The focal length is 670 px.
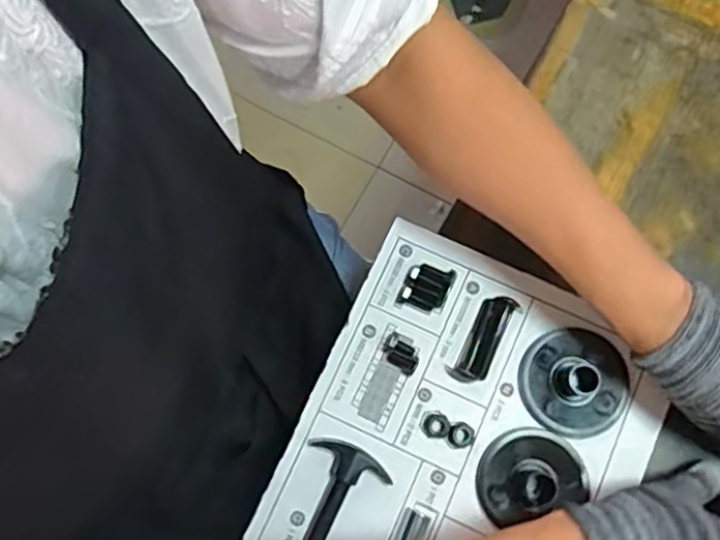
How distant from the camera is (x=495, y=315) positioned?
469 millimetres

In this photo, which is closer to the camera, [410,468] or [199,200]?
[199,200]

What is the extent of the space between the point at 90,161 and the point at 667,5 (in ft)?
1.58

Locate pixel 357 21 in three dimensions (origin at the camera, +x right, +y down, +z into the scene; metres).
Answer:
(-0.001, -0.126, 0.341)

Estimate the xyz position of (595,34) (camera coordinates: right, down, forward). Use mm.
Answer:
(185, -185, 529)

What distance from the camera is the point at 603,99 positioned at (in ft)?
1.70

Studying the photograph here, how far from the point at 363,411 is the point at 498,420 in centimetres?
9.2

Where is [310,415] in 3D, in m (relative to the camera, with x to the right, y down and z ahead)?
(-0.034, 0.099, 0.459)

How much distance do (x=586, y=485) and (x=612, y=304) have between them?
131 mm

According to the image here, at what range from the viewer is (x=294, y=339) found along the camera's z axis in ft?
1.66

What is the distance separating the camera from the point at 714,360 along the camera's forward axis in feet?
1.30

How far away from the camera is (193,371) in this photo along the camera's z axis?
344 millimetres

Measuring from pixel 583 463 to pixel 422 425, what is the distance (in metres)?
0.11

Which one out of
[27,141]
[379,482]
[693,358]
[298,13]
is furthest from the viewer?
[379,482]

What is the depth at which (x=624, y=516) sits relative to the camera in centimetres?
38.1

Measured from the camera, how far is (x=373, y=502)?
44.5cm

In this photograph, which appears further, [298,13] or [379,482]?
[379,482]

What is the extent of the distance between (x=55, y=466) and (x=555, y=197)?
29.4 cm

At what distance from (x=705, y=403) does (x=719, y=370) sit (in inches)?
0.87

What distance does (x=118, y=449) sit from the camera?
31.7 cm

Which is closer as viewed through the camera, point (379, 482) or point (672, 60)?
point (379, 482)

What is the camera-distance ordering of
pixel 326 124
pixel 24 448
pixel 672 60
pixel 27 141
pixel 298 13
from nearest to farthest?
pixel 27 141, pixel 24 448, pixel 298 13, pixel 672 60, pixel 326 124

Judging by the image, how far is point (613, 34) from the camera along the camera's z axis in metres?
0.53
